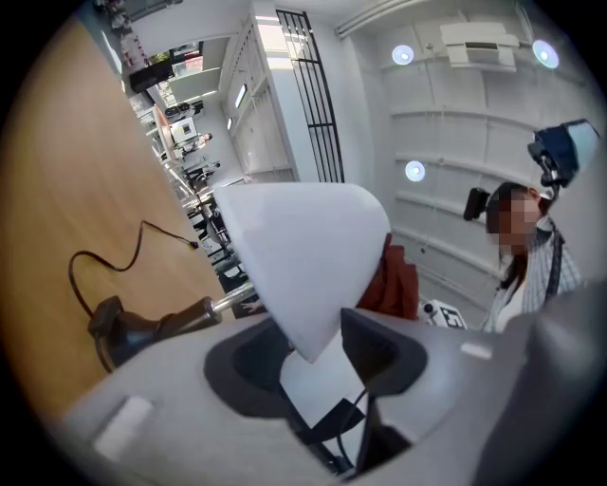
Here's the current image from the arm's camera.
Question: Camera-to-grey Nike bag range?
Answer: I can't see the grey Nike bag here.

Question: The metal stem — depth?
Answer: Looks like 0.14m.

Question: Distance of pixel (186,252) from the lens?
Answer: Around 0.42m.

